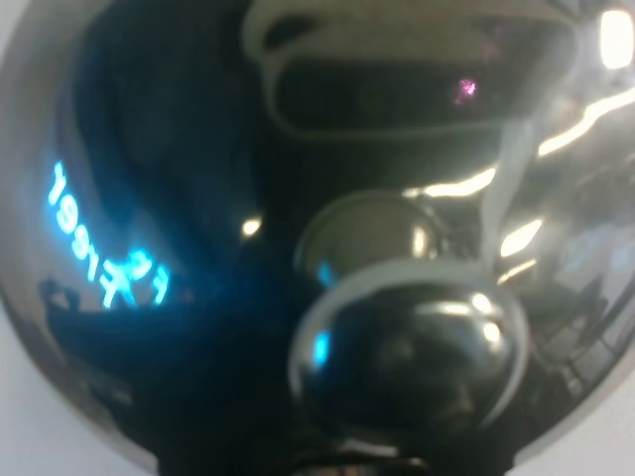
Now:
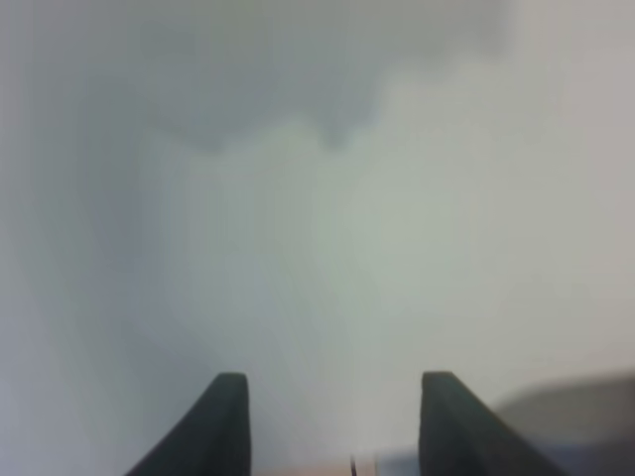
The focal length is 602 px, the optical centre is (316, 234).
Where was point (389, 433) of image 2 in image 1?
out of view
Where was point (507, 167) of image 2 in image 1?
out of view
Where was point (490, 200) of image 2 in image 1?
out of view
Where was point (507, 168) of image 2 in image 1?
out of view
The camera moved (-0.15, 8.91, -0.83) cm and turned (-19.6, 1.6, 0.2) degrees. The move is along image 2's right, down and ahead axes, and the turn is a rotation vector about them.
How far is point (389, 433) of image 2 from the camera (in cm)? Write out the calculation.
Match in image 1: out of view, so can't triangulate
Estimated depth ≈ 29.1 cm
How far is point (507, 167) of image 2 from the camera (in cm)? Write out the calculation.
Match in image 1: out of view, so can't triangulate
Estimated depth ≈ 23.7 cm
